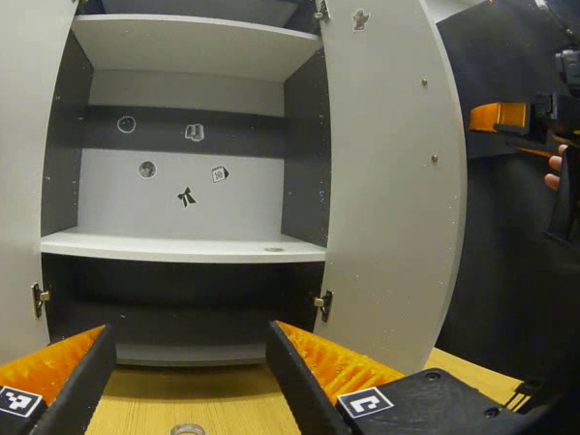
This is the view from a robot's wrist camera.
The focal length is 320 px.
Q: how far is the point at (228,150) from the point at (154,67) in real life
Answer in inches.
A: 11.3
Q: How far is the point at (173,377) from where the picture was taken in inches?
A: 21.3
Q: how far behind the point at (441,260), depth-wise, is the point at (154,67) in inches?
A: 11.0
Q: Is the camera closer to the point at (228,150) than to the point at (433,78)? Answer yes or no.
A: no
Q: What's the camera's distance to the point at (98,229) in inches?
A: 23.6
